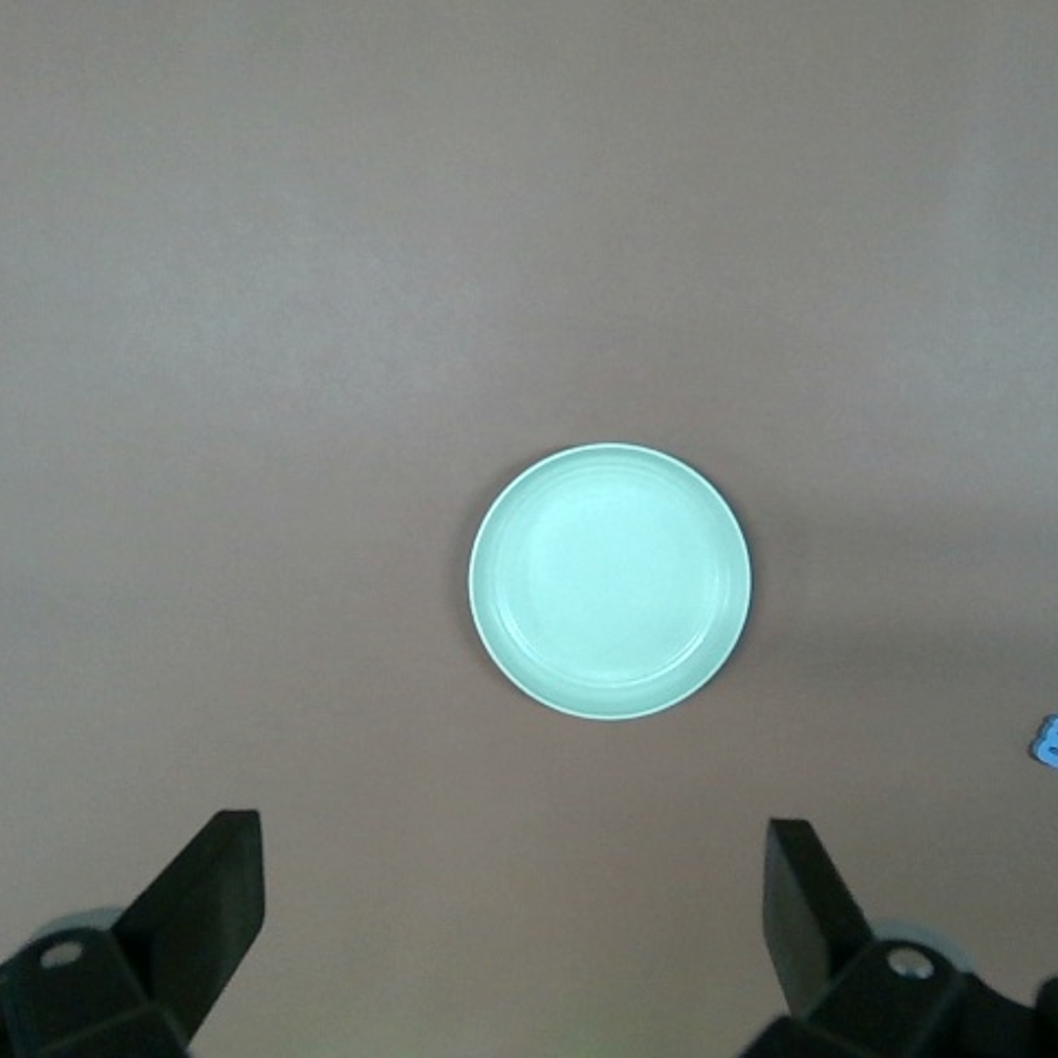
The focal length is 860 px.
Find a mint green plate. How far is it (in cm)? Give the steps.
Position in the image: (609, 567)
Endpoints: (512, 483), (708, 680)
Size in the image = √((708 - 512)² + (680 - 483)²) = 278 px
Physical size ≈ 19.9 cm
Depth = focal length × physical size / size in the image = 860 × 19.9 / 278 = 61.6 cm
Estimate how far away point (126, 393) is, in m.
0.615
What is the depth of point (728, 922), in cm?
67.2
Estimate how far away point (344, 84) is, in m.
0.582
